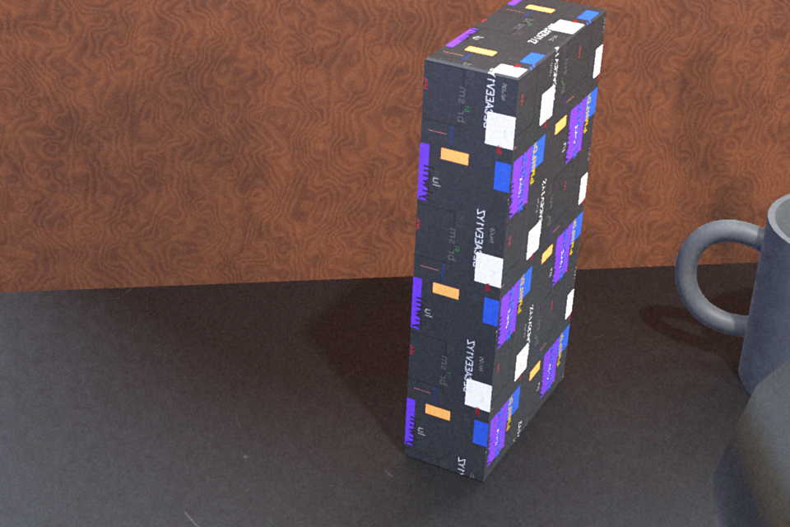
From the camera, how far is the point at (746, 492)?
25.1 cm.
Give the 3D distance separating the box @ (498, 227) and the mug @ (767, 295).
16.0 cm.
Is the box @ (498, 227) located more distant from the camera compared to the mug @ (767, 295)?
No.
